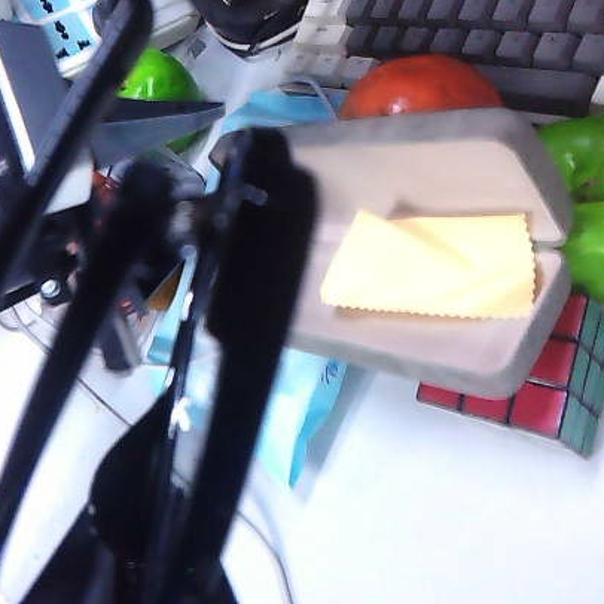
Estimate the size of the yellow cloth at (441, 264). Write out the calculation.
Actual size ≈ 8.2 cm
Opposite edges: (331, 262), (535, 266)
Size in pixels = √((535 − 331)² + (266 − 262)²) = 204 px
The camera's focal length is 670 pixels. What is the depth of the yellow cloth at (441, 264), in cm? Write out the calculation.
Depth = focal length × actual size / size in pixels = 670 × 8.2 / 204 = 26.9 cm
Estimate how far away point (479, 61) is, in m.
0.353
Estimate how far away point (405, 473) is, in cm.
34.1
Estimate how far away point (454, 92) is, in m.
0.301
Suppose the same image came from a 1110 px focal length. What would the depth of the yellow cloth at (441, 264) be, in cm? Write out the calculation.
Depth = focal length × actual size / size in pixels = 1110 × 8.2 / 204 = 44.6 cm
